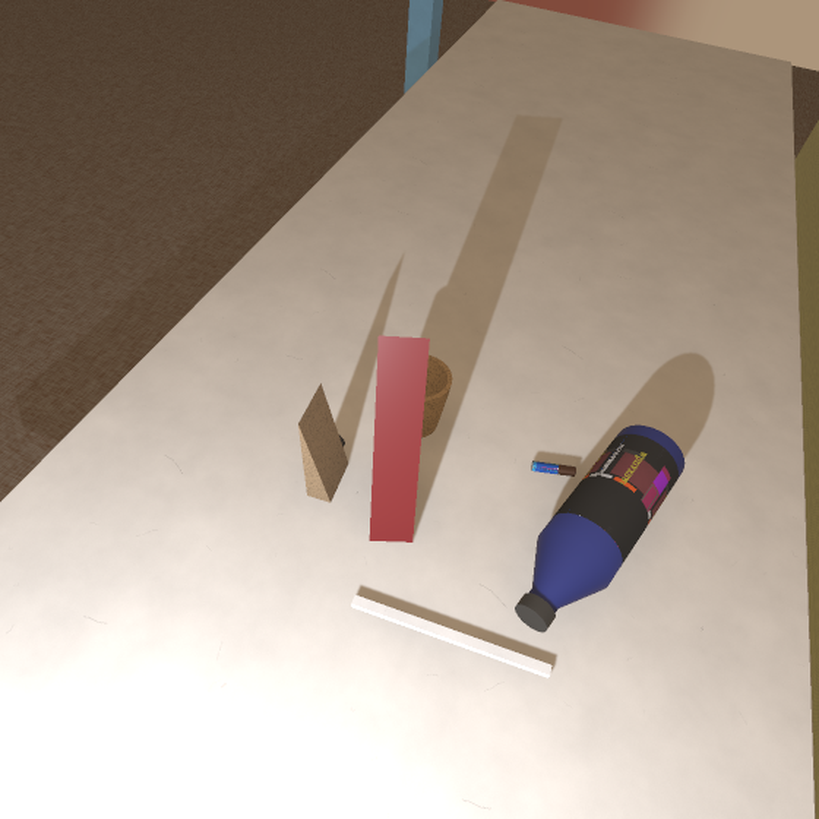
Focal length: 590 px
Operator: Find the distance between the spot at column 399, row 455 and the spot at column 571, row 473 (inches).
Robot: 7.7
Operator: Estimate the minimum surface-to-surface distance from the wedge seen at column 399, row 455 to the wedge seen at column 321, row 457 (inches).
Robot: 1.0
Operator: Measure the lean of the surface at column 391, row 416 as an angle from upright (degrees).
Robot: 25
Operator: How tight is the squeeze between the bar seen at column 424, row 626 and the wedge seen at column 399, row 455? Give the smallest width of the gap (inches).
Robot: 2.2
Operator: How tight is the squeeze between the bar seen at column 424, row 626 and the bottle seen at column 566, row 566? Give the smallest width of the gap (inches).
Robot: 0.9
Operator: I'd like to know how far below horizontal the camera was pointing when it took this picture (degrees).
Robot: 51
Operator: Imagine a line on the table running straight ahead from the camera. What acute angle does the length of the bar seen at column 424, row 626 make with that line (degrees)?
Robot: 76
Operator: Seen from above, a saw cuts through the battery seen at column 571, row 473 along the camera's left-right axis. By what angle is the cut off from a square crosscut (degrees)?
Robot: 88
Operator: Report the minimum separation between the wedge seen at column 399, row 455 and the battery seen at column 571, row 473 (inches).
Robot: 4.8
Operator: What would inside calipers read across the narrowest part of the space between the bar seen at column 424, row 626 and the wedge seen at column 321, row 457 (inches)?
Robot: 3.8
